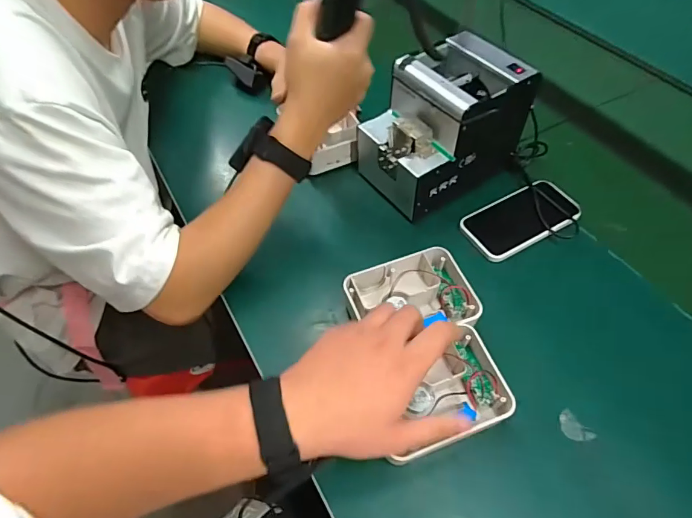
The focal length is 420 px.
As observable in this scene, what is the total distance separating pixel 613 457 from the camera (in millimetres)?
408

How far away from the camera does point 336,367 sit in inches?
12.43

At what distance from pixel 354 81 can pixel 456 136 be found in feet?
0.43

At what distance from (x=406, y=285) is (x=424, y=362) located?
8.23 inches

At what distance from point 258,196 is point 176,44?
1.552 ft

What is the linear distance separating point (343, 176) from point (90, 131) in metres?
0.32

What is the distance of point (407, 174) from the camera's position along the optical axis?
51.6cm

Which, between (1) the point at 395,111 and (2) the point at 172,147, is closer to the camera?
(1) the point at 395,111

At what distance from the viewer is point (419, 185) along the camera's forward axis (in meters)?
0.51

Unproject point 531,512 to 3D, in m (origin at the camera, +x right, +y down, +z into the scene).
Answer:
(0.198, 0.272, 0.423)

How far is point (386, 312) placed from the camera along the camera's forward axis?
0.37 m

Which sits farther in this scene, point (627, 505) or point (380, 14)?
point (380, 14)

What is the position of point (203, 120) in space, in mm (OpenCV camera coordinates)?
(-246, -238, 755)

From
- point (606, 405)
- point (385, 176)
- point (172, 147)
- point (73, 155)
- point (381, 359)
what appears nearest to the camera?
point (381, 359)

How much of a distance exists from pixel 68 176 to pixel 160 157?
0.36m

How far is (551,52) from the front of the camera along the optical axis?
1171 millimetres

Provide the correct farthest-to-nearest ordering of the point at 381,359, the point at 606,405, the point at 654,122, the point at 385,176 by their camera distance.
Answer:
the point at 654,122 > the point at 385,176 > the point at 606,405 > the point at 381,359

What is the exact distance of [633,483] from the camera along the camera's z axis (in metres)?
0.39

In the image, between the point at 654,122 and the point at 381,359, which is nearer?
the point at 381,359

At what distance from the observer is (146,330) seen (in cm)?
58.9

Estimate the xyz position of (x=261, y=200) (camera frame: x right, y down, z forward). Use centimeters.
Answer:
(-8.9, -6.1, 45.6)

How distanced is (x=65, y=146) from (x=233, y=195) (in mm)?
147

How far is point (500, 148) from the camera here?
56.0cm
